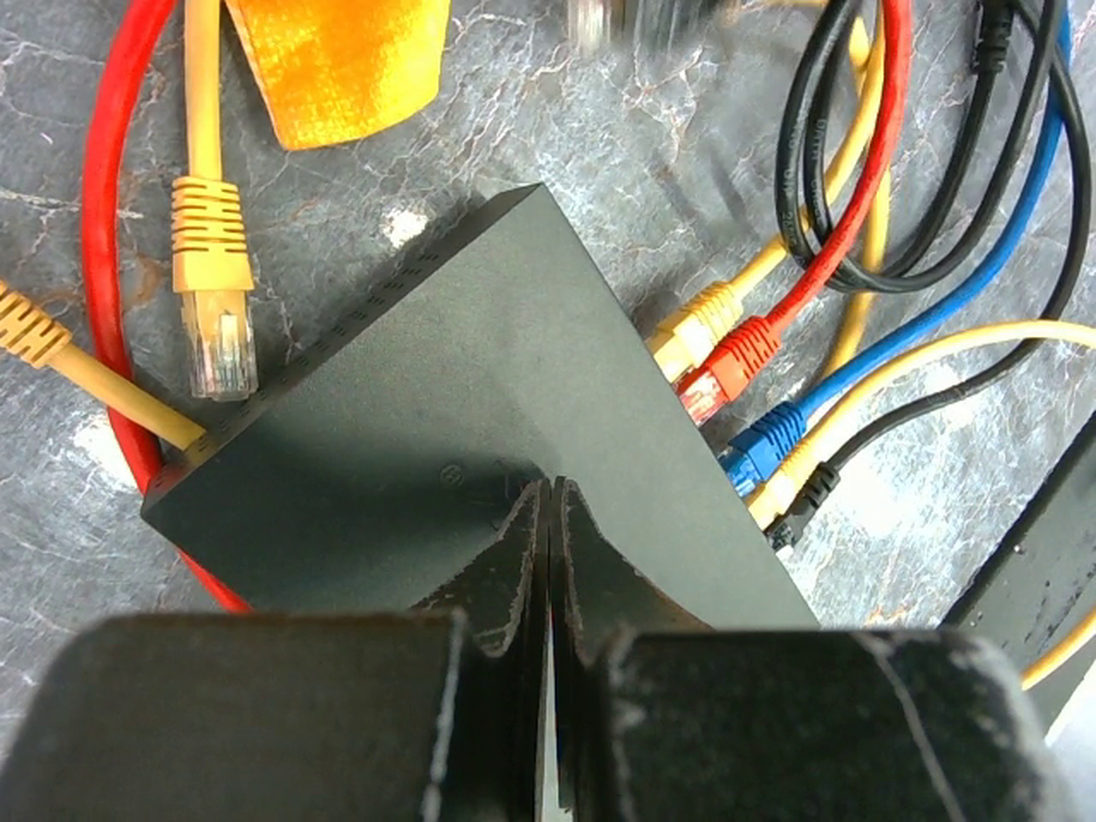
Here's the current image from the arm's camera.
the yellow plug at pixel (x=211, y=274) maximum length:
0.043 m
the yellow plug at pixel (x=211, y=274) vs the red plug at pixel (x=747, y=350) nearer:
The yellow plug
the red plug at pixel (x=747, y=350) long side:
0.033 m
